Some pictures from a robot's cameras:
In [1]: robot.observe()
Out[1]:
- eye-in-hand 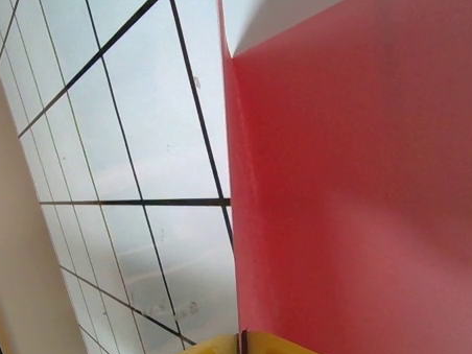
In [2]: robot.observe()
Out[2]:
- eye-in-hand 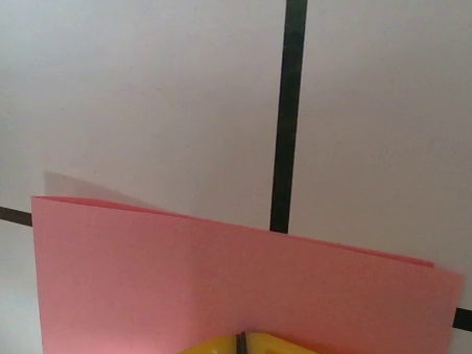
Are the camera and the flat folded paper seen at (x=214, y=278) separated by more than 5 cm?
yep
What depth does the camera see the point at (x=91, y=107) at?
9.8 cm
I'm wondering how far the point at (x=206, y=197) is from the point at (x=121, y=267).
3.0 cm
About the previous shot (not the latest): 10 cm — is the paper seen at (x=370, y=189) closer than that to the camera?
nope
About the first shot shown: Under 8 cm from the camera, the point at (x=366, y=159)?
nope
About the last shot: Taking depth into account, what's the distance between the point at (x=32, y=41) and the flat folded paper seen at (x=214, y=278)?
7.2 cm
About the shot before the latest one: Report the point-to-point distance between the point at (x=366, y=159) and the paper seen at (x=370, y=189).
0.9 cm
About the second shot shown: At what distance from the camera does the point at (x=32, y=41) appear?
10.2 cm
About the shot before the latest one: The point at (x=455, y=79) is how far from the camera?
9.9 cm
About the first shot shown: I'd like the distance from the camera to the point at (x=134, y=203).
29.3 cm
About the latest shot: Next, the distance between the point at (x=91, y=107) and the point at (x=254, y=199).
4.5 cm
